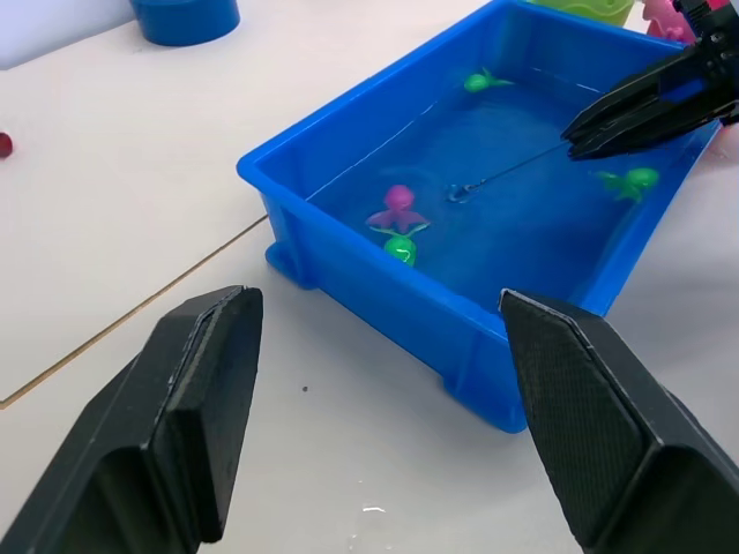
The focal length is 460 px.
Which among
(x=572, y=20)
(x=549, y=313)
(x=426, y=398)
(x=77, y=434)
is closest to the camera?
(x=77, y=434)

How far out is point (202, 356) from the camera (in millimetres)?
65

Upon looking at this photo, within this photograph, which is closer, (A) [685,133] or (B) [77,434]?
(B) [77,434]

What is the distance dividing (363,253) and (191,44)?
0.439 m

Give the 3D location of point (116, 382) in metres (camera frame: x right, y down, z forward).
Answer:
(-0.034, 0.014, 0.062)

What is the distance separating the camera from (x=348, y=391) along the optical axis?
0.772ft

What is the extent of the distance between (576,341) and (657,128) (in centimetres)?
22.4

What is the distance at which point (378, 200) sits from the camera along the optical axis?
0.985 ft

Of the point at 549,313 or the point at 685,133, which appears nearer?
the point at 549,313

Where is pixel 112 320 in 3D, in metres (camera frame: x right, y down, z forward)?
(-0.150, 0.023, 0.270)

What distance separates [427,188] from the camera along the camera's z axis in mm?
306

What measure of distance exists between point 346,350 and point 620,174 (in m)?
0.228

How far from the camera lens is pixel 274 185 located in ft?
0.745

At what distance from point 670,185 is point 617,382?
21.0 centimetres

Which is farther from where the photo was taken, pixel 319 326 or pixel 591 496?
pixel 319 326

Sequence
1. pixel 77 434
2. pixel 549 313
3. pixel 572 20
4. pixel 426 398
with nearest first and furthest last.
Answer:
1. pixel 77 434
2. pixel 549 313
3. pixel 426 398
4. pixel 572 20

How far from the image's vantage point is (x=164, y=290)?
0.925ft

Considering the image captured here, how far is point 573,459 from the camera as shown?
0.226ft

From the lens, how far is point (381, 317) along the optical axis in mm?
243

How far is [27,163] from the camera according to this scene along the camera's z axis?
0.371 m

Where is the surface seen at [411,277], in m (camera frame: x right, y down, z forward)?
(0.020, -0.001, 0.190)

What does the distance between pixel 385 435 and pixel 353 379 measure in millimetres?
35

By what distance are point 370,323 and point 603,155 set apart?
0.541 feet
